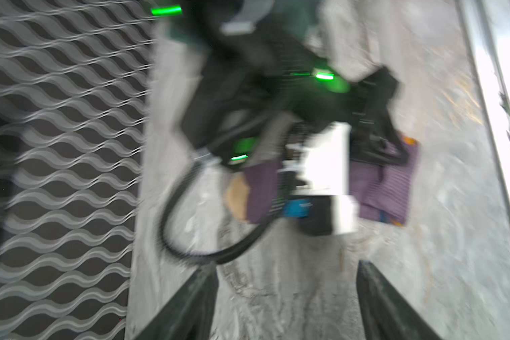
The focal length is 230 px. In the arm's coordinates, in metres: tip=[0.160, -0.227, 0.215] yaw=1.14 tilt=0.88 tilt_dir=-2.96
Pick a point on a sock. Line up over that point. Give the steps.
Sock: at (382, 189)
Where the gripper would land: (389, 230)
Gap right in the picture ≈ -0.001 m
Gap up in the picture ≈ 0.043 m
Picture right, in the arm's axes = (cos(yaw), sin(yaw)) = (cos(1.14), sin(1.14)) = (0.418, 0.909)
Picture up, in the arm's axes = (-sin(yaw), cos(yaw)) = (-0.909, 0.418)
Move = gap right × picture right + gap up × picture up = -0.001 × (0.418, 0.909) + 0.043 × (-0.909, 0.418) = (-0.040, 0.017) m
Target = tip + move = (0.160, -0.227) + (-0.040, 0.017) = (0.120, -0.210) m
Length of the move = √((-0.040)² + 0.017²) = 0.043 m
Lined up before moving (within 0.02 m)? 0.043 ≥ 0.02, so no
